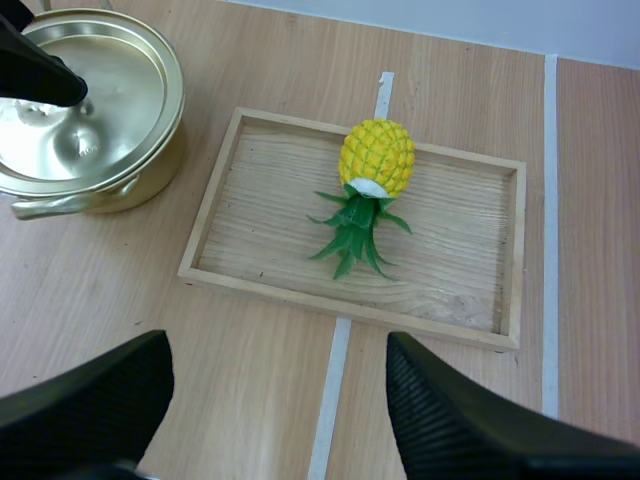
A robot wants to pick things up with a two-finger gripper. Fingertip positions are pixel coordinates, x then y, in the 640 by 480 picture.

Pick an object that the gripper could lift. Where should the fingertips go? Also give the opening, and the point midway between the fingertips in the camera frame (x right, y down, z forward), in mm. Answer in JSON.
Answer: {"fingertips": [[314, 184], [423, 186]], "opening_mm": 87, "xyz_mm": [38, -46, 310]}

